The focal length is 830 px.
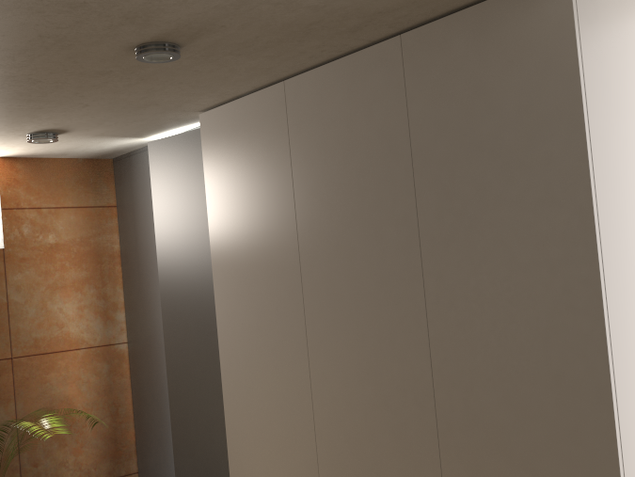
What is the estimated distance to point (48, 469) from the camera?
18.1 ft

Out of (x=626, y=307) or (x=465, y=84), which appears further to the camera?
(x=465, y=84)

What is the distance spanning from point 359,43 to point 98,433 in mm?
3546

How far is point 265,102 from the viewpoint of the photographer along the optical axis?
13.4 ft

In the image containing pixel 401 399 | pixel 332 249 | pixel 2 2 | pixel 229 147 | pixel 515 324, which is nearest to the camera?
pixel 2 2

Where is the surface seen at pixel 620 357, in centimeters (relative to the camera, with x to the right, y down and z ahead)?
(99, 39, 271)

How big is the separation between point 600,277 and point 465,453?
92cm

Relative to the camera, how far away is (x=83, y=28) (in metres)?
2.98

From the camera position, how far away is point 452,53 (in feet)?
10.3

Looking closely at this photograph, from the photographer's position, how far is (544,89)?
2817 millimetres

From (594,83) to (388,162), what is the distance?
3.12 feet

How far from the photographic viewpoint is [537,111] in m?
2.84

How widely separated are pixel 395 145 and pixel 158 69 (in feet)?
3.57

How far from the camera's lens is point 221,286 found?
4498 millimetres

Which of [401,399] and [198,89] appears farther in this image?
[198,89]

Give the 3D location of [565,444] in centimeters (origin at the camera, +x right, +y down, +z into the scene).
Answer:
(84, 70, 281)

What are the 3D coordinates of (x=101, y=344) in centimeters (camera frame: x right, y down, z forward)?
(-150, 74, 582)

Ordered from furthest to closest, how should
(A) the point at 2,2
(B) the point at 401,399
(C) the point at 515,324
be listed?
(B) the point at 401,399 > (C) the point at 515,324 > (A) the point at 2,2

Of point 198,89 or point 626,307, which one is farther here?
point 198,89

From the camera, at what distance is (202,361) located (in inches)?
196

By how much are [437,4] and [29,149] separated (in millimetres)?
3215

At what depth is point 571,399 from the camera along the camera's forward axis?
110 inches

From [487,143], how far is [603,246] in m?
0.58
